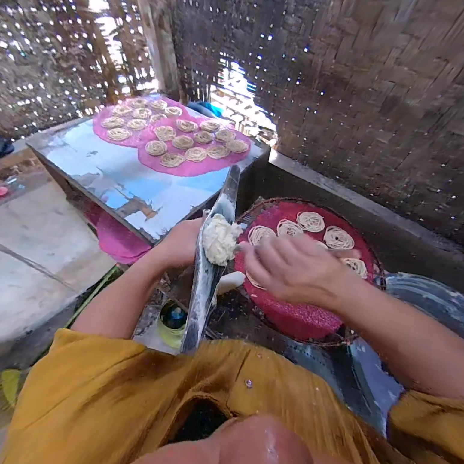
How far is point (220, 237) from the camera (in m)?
0.285
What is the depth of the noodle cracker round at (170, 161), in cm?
67.1
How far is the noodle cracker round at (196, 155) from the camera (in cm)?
69.2
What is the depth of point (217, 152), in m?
0.705
